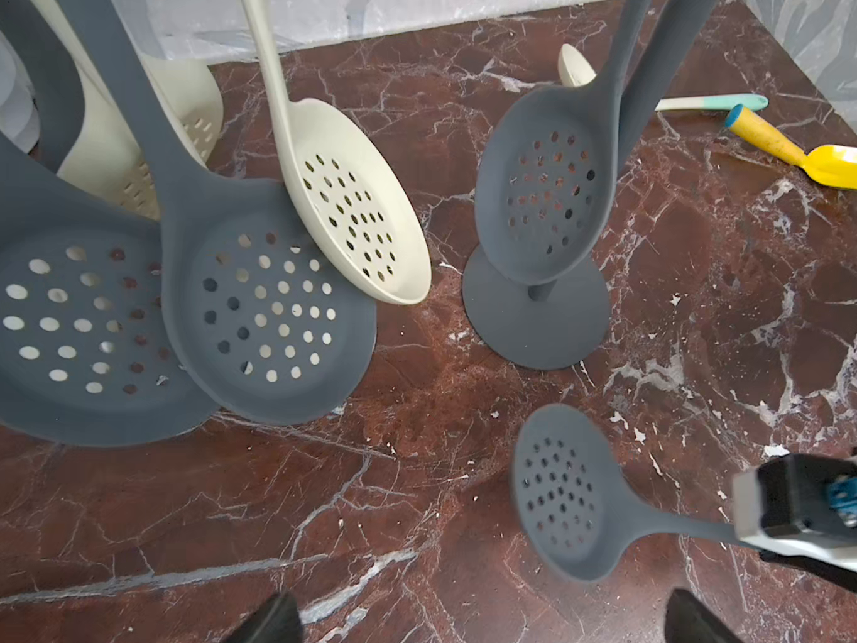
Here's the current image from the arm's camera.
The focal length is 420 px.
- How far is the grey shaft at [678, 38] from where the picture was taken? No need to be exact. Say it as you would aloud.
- One hundred ninety-two millimetres.
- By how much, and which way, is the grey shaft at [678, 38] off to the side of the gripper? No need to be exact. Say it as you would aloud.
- Eighty-eight millimetres to the right.
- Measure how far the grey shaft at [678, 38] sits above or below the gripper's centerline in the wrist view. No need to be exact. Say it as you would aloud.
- One hundred twenty-nine millimetres up.
